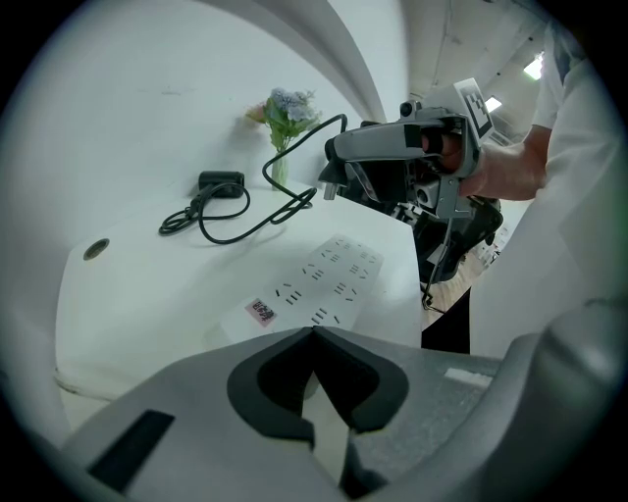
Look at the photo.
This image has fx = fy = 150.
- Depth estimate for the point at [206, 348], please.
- 0.106 m
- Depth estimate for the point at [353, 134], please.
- 0.098 m
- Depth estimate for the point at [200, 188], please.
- 0.326 m
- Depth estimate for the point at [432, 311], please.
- 1.123 m
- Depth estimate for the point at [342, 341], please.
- 0.081 m
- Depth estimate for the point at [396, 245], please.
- 0.345 m
